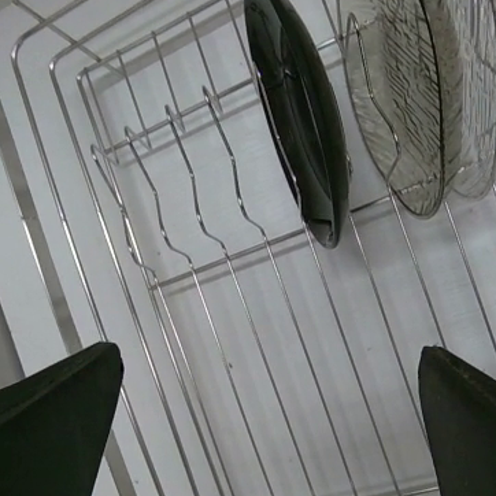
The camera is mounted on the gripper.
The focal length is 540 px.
Compute the lateral displacement of the black plate seen at (303, 110) from the center of the fingertips.

Right by 0.5 in

Check whether the rack seen at (270, 343) sits less than 5 in away from the jaw tips.

Nope

Looking down the gripper's axis, how far ahead of the tips is the black plate seen at (303, 110)?

6.1 in

